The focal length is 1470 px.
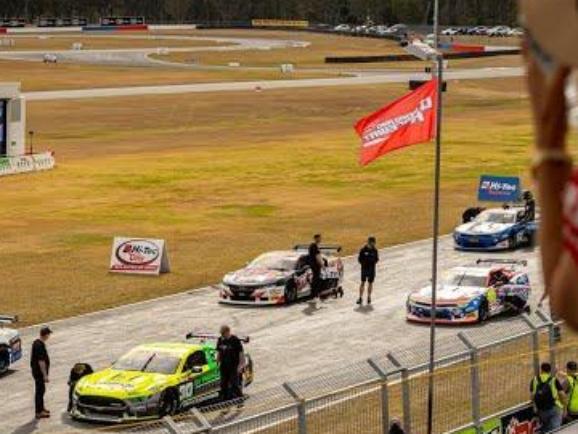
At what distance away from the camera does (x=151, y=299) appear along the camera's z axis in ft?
98.1

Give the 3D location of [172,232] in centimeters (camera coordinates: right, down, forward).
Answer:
(-314, 41, 3977)

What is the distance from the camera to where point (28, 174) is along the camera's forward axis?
51.0 m

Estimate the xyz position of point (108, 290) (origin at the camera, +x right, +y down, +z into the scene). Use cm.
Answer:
(-382, 154, 3116)

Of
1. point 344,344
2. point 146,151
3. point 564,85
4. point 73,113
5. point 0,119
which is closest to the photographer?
point 564,85

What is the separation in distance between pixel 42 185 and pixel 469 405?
34.5m

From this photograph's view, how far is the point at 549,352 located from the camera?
54.9ft

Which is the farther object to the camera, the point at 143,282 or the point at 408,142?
the point at 143,282

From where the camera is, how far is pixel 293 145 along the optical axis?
199 feet

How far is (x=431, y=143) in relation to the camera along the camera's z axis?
6149 cm

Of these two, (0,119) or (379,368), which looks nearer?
(379,368)

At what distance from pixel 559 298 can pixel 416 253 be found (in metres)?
33.5

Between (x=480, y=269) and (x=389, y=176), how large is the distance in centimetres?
2232

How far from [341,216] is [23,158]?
14.6 m

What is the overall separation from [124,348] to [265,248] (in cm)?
1168

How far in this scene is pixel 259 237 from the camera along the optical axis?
38404 mm

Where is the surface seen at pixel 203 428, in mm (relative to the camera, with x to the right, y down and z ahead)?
(-705, 1732, 12088)

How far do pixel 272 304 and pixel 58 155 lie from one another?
28962 mm

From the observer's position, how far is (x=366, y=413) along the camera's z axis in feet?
46.8

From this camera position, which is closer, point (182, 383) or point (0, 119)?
point (182, 383)

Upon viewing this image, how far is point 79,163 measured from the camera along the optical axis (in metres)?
54.1

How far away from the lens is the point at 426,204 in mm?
43854

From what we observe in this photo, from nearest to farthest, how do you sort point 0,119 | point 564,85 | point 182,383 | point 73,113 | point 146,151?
point 564,85
point 182,383
point 0,119
point 146,151
point 73,113
